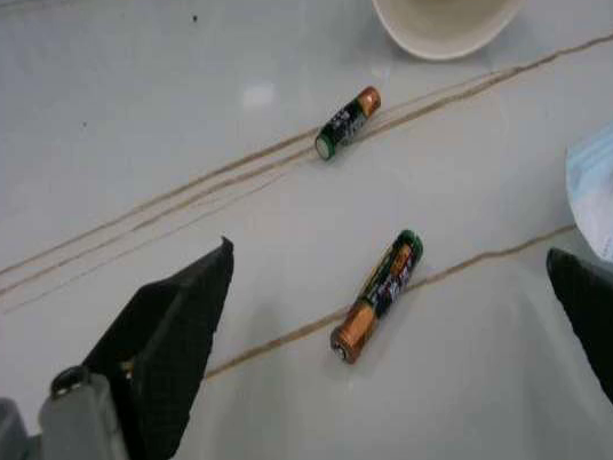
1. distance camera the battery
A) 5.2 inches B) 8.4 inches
A) 5.2 inches
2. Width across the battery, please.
0.4 inches
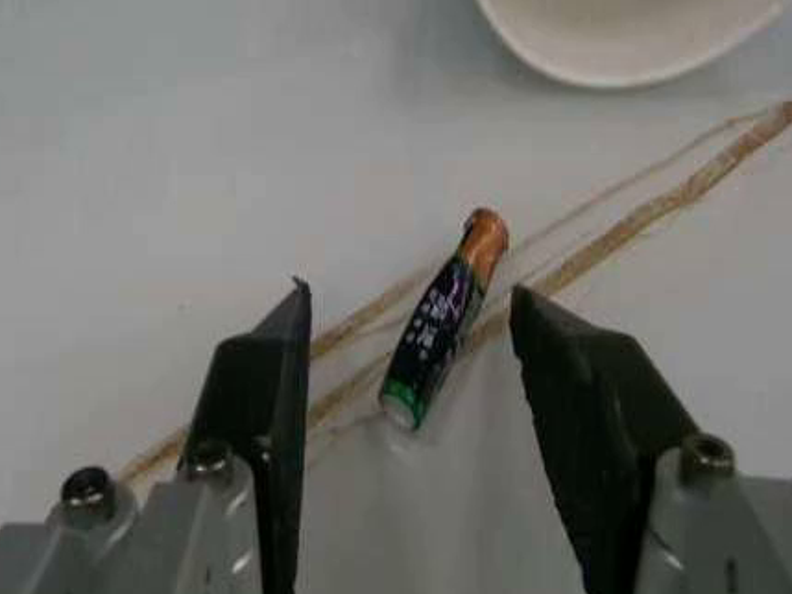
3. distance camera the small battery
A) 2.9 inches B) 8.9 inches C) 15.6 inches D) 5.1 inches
D) 5.1 inches
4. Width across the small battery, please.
0.5 inches
